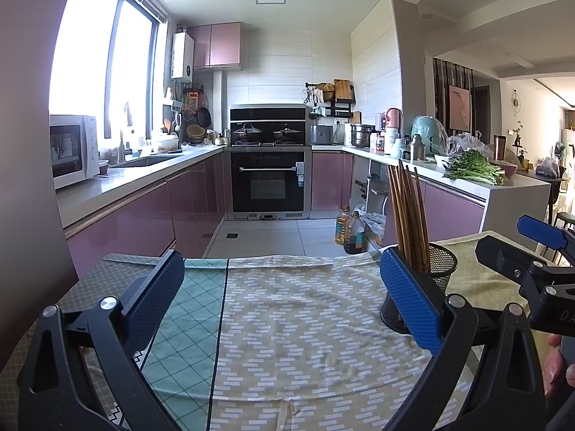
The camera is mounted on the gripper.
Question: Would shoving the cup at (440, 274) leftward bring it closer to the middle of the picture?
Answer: yes

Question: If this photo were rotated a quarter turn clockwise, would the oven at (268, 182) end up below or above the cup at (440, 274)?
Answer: above

